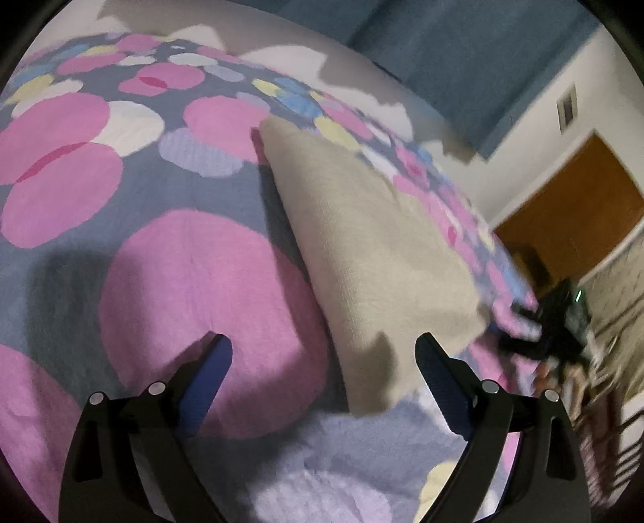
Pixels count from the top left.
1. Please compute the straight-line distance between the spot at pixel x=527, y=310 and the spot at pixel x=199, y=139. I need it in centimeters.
38.6 cm
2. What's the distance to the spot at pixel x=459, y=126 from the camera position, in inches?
29.7 in
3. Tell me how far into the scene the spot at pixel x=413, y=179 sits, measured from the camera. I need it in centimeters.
49.9 cm
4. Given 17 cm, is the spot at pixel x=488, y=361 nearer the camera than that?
No
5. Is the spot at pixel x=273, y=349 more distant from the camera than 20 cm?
No
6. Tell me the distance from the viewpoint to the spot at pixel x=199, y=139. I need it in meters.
0.194 m
